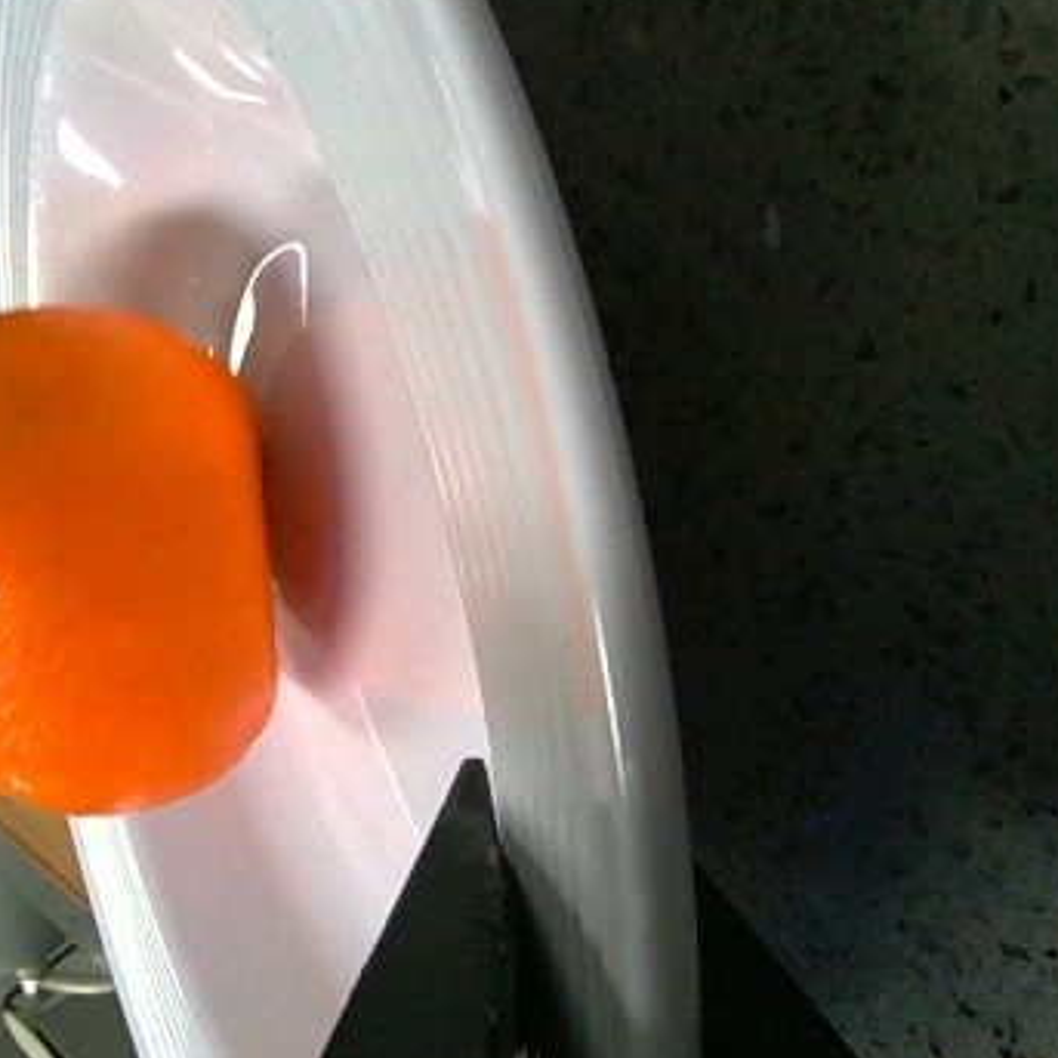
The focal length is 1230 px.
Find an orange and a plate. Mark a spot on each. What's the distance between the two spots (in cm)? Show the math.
Orange: at (44, 538), depth ≈ 14.6 cm
Plate: at (242, 112), depth ≈ 15.0 cm
Offset across the image ≈ 5.7 cm
Depth offset = 15.0 - 14.6 = 0.4 cm
Straight-line distance = sqrt(offset across the image^2 + depth offset^2) = sqrt(5.7^2 + 0.4^2) = 5.7 cm
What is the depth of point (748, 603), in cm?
12.8
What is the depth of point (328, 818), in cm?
19.0
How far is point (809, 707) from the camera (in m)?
0.127
